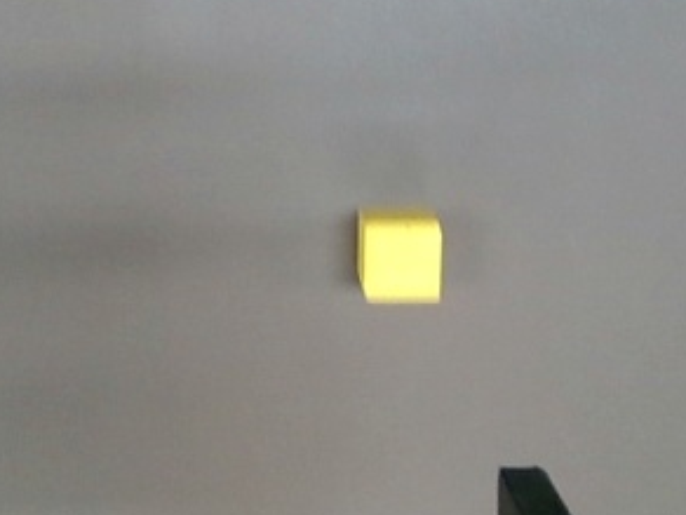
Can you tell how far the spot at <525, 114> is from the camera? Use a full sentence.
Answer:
Looking through the camera, the spot at <525, 114> is about 638mm away.
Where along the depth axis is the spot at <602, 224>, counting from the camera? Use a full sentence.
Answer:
Seen from the camera, the spot at <602, 224> lies at a depth of 665mm.
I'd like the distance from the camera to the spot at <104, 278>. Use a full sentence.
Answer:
The camera sees the spot at <104, 278> at a depth of 654mm.
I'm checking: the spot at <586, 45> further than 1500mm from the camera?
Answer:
nope
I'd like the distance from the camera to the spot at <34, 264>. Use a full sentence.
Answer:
The spot at <34, 264> lies at roughly 648mm from the camera.
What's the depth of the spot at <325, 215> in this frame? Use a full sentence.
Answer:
The distance from the camera to the spot at <325, 215> is 650mm.
